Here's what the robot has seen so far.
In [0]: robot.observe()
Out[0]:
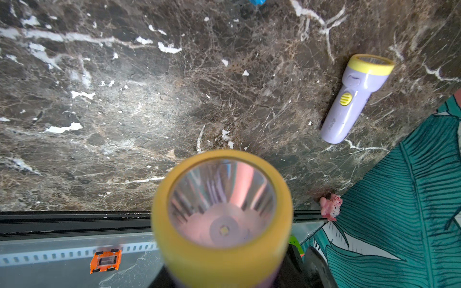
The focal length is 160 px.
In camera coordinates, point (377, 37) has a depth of 21.2 centimetres.
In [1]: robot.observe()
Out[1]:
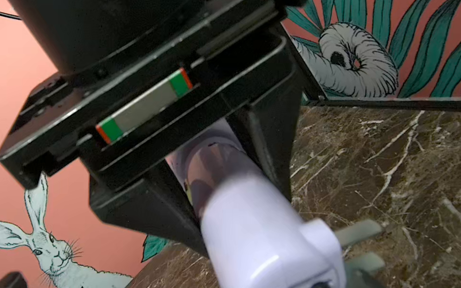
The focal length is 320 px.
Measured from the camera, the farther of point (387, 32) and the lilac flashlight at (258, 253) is point (387, 32).
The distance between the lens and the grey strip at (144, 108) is 8.8 centimetres.
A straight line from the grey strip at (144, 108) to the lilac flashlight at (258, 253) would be 5.2 centimetres long.
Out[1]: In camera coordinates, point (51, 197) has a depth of 62.3 centimetres.
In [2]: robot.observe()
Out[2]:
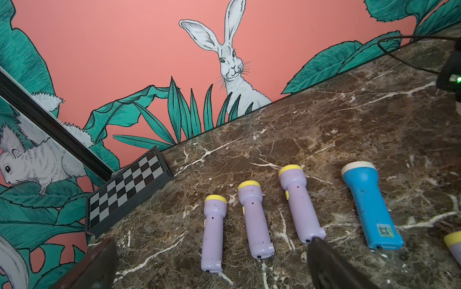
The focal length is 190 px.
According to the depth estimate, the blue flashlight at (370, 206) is 31.2 centimetres from the camera.
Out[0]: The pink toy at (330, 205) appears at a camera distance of 43.5 centimetres.
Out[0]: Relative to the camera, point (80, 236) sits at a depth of 26.6 centimetres.
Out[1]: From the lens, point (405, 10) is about 53.6 centimetres away.
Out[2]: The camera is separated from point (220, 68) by 53.5 centimetres.
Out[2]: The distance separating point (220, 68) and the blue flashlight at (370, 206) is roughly 42.7 centimetres.
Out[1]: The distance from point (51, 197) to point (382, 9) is 69.1 centimetres.
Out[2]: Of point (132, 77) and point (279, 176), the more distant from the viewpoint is point (132, 77).
